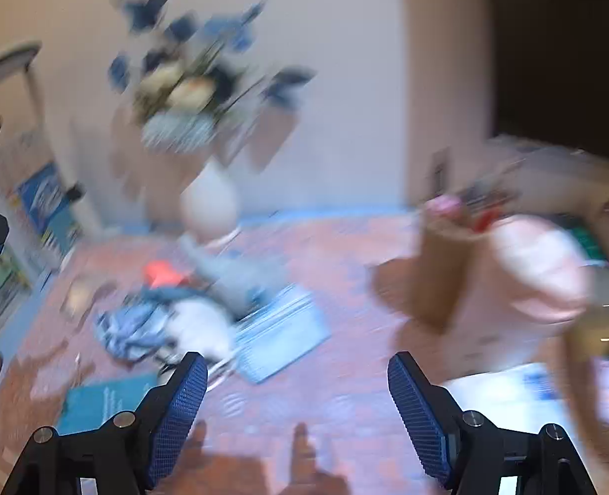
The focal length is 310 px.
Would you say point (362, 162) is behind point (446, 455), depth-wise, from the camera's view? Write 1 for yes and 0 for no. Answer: 1
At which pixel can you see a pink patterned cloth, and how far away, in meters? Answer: (342, 243), 0.415 m
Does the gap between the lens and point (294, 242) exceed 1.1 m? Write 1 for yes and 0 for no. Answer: 0
